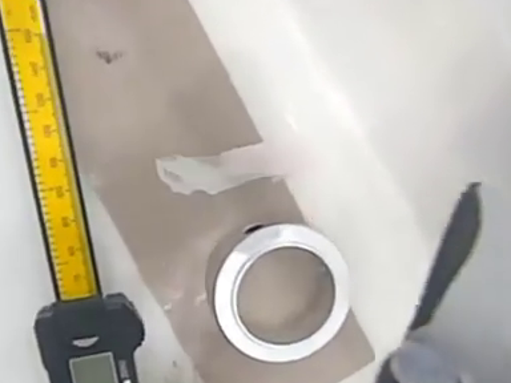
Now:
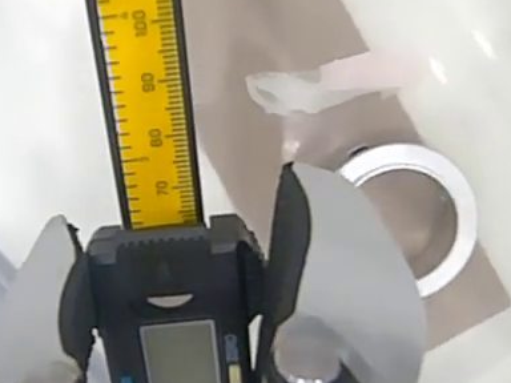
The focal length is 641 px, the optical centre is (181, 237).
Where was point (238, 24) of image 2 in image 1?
[148, 113]
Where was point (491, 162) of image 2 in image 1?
[359, 241]
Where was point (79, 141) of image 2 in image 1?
out of view
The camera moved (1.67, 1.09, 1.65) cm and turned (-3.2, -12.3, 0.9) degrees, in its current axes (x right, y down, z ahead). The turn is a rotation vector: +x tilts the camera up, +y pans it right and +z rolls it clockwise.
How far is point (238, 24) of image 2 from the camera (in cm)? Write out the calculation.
Same point in image 1: (148, 113)
Lens distortion: small
With the camera's turn undone = (148, 113) rotated by (3.2, 12.3, -0.9) degrees = (285, 73)
Disparity in y = 73 - 24 = 49 px
Pixels from centre = 73 - 237 = -164 px
Depth = (focal length · move down - pixels from centre · move ahead) / disparity = (641 · 1.09 - (-164) · 1.65) / 49 = (698.69 - (-270.6)) / 49 = 969.29 / 49 = 19.8 cm
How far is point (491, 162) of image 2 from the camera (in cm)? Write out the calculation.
Same point in image 1: (359, 241)
Lens distortion: small
With the camera's turn undone = (359, 241) rotated by (3.2, 12.3, -0.9) degrees = (519, 200)
Disparity in y = 200 - 162 = 38 px
Pixels from centre = 200 - 237 = -37 px
Depth = (focal length · move down - pixels from centre · move ahead) / disparity = (641 · 1.09 - (-37) · 1.65) / 38 = (698.69 - (-61.05)) / 38 = 759.74 / 38 = 20.0 cm
